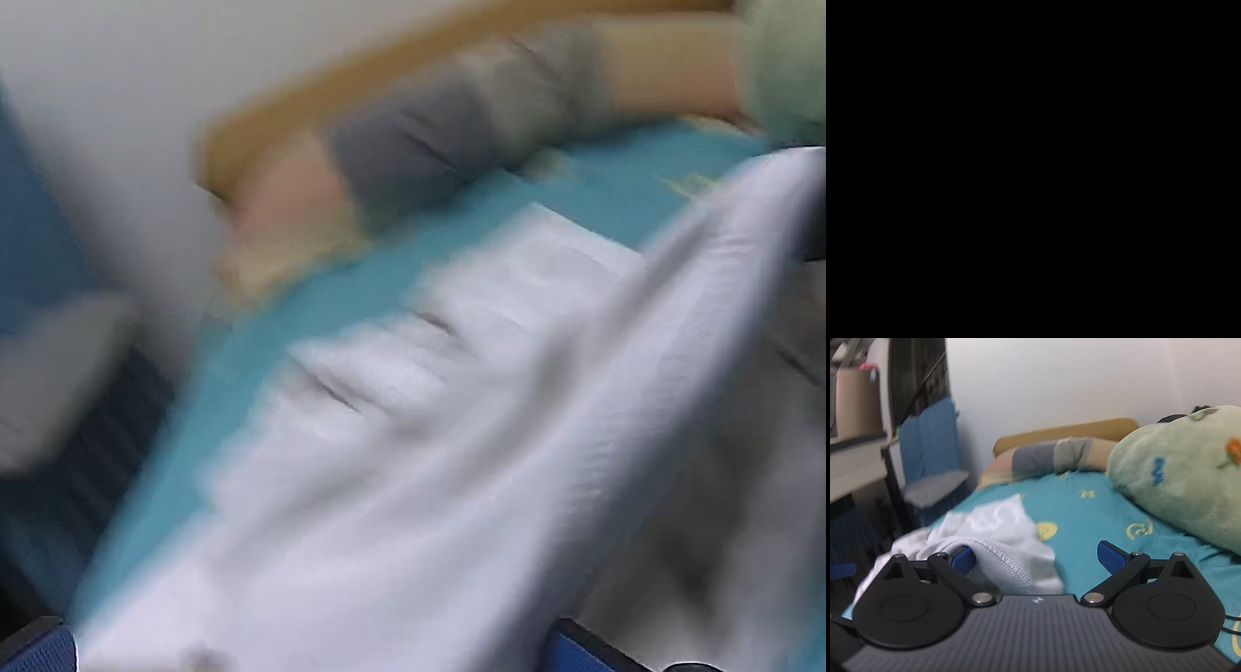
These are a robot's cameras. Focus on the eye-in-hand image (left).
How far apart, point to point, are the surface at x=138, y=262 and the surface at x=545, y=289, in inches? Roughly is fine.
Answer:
42
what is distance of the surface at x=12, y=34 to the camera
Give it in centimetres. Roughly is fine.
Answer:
109
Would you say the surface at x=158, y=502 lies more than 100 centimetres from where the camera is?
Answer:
no
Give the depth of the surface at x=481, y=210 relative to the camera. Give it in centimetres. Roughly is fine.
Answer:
67
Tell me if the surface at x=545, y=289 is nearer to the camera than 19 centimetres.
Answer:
no
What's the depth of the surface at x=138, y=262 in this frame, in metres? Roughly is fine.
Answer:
1.23
